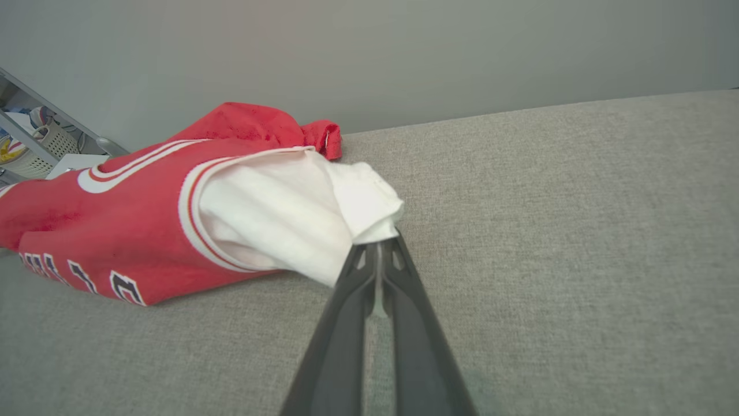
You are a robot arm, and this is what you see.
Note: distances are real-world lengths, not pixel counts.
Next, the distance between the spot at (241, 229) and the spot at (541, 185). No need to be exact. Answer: around 17 centimetres
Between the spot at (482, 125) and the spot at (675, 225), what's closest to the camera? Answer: the spot at (675, 225)
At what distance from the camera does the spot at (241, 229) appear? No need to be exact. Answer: around 12 centimetres
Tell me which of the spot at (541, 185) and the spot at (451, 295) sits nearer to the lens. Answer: the spot at (451, 295)
